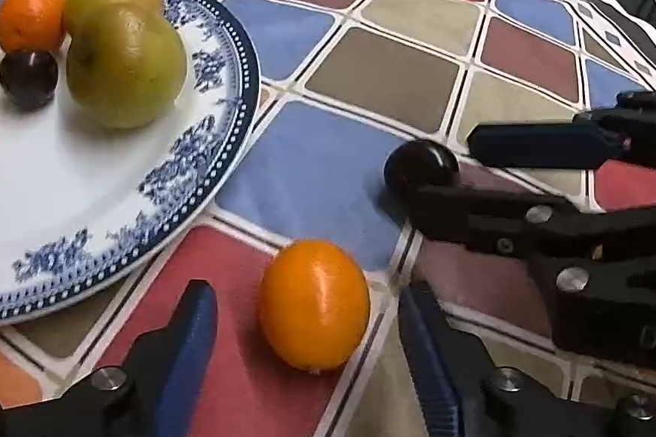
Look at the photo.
1. Seen from the camera, which is farther off, the blue-and-white plate or the large orange seen at [314, 300]?
the blue-and-white plate
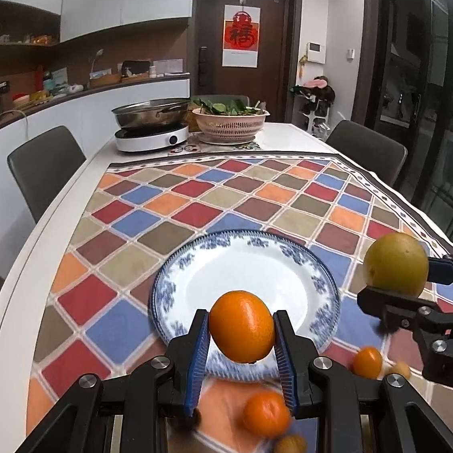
2. Seen from the camera, which is farther off, the pink basket or the small orange fruit seen at [240, 321]?
the pink basket
